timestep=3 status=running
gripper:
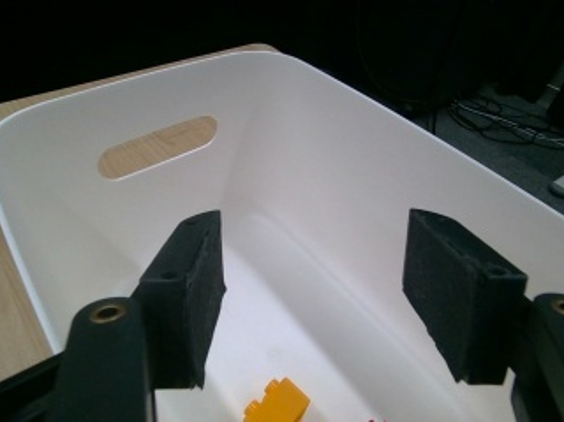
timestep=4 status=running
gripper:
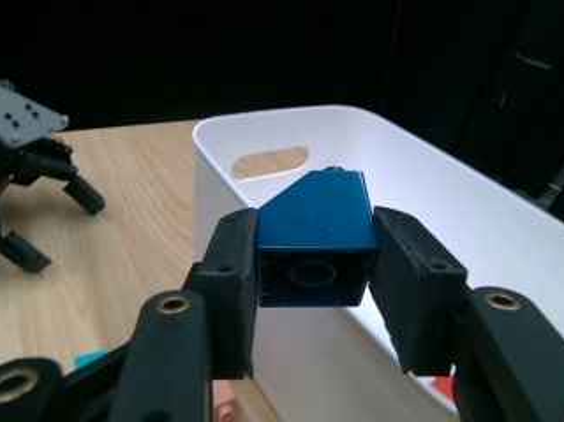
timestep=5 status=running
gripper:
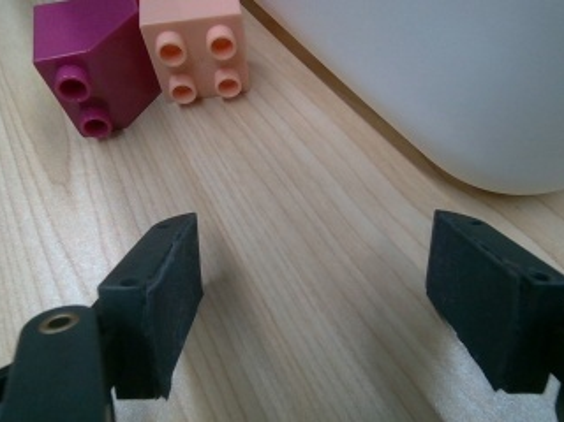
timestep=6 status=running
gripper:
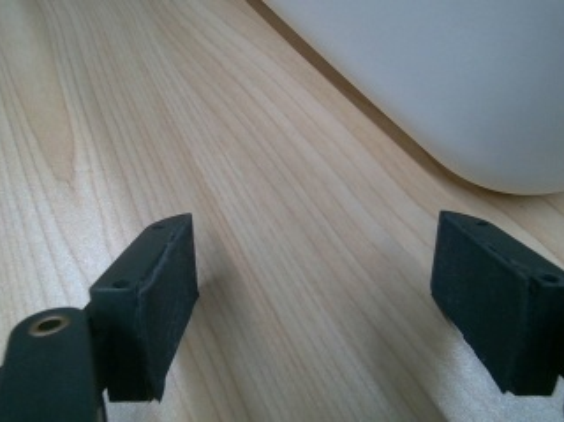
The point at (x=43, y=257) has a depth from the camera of 11 cm.
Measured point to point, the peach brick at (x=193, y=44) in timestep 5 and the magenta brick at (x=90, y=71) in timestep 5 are 3 cm apart.
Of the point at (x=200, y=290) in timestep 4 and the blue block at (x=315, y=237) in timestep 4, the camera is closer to the point at (x=200, y=290) in timestep 4.
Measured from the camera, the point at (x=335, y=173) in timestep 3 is 26 cm away.
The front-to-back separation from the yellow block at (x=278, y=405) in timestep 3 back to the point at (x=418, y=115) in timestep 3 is 157 cm.
